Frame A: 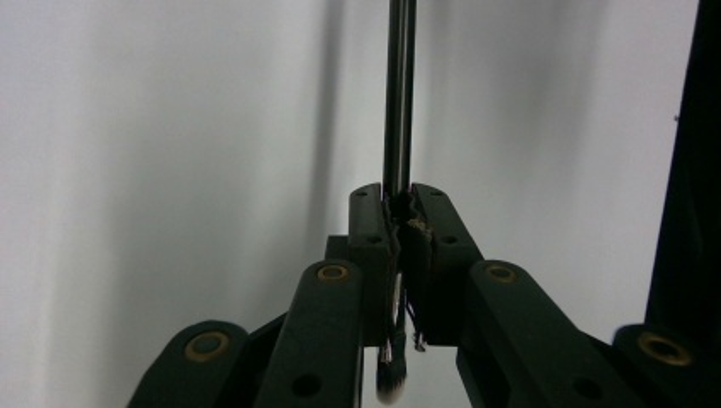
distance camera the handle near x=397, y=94 9.2 centimetres.
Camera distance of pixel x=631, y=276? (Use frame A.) 17.7 centimetres.
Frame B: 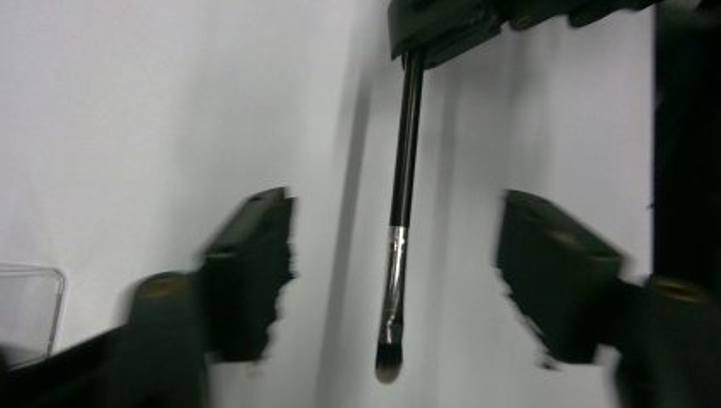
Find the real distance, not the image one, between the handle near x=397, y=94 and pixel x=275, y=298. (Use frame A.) 10.8 centimetres.
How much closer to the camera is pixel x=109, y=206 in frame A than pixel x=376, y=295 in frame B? 3.9 centimetres.
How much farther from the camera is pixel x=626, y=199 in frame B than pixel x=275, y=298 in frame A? 3.8 centimetres.
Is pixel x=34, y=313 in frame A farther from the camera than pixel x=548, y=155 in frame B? Nope.
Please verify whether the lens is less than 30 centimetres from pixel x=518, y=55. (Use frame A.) Yep.
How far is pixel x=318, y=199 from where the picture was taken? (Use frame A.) 16.1 centimetres.
